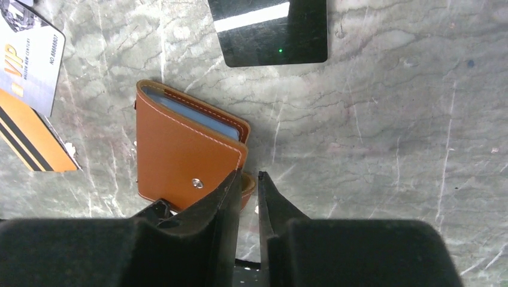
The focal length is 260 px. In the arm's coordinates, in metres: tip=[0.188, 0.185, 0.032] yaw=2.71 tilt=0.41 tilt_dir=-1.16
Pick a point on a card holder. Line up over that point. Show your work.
Card holder: at (189, 155)
Going straight down, the gripper lands at: (261, 151)
Offset right in the image ≈ -0.040 m
Offset up in the image ≈ 0.003 m
Image right, in the arm's axes = (cos(yaw), sin(yaw)) = (cos(2.71), sin(2.71)) = (-0.908, 0.418)
Image up, in the arm's axes = (-sin(yaw), cos(yaw)) = (-0.418, -0.908)
Move = offset right · image right + offset up · image up = -0.040 · (-0.908, 0.418) + 0.003 · (-0.418, -0.908) = (0.035, -0.019) m
Goal = tip + move = (0.188, 0.185) + (0.035, -0.019) = (0.223, 0.166) m
Length of the move = √(0.035² + (-0.019)²) = 0.040 m
Lined up already (within 0.02 m)? 0.040 ≥ 0.02, so no
